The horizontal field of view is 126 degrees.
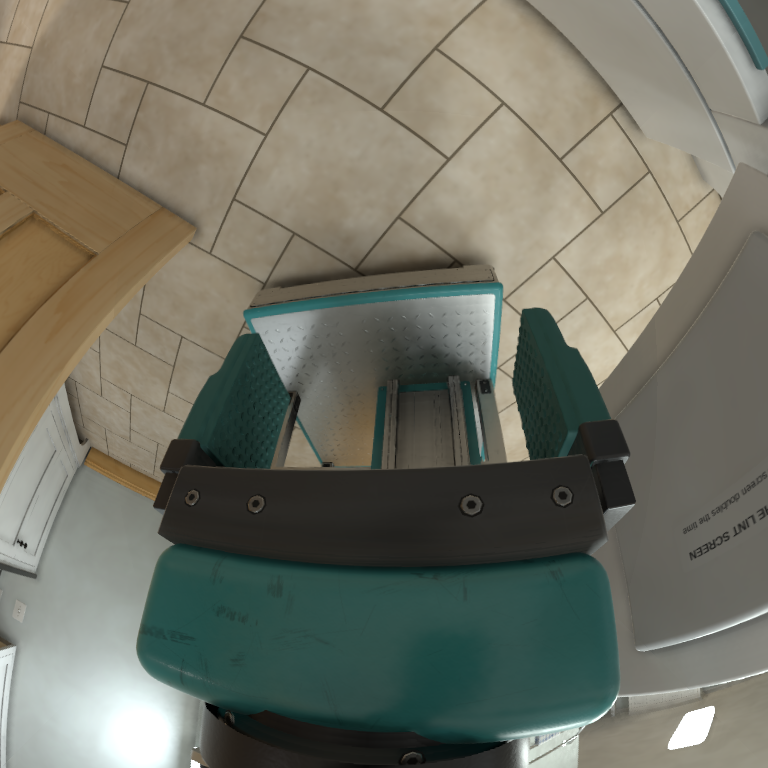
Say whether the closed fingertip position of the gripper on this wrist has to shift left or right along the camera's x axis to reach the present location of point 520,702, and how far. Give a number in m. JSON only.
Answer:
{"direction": "right", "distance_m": 0.018}

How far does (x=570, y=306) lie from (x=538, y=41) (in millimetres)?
638

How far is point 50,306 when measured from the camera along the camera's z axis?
0.367 meters

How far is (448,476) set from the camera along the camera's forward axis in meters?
0.065

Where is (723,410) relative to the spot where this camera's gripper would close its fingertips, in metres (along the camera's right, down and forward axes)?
(0.355, 0.038, 0.111)

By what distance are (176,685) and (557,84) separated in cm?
82.1

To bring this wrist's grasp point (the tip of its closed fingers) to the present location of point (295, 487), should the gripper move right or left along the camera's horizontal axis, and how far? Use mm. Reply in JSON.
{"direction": "left", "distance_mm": 21}

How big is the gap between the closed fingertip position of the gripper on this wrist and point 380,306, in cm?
57.2

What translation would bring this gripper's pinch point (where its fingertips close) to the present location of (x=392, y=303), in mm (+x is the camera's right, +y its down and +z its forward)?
(14, -149, 546)

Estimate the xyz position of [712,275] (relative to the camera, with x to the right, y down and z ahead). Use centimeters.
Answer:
(40.8, -13.5, 28.0)

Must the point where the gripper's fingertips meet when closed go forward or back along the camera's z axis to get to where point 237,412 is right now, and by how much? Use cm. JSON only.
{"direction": "back", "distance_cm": 2.4}

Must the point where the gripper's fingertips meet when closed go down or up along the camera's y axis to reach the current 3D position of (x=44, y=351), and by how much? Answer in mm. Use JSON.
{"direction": "up", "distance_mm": 38}

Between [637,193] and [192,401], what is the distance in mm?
1519

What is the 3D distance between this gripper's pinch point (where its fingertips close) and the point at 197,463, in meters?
0.078

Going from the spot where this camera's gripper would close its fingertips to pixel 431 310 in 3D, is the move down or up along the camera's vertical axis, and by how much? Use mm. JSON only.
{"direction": "up", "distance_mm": 137}

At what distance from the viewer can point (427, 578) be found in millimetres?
52

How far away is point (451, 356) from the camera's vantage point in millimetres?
769

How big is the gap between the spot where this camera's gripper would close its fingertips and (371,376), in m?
0.700

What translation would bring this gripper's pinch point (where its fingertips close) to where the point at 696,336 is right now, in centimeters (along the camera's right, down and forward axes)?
(36.5, -4.6, 16.0)

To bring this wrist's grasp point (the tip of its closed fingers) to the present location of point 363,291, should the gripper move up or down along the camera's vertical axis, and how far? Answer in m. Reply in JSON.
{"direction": "up", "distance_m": 0.177}
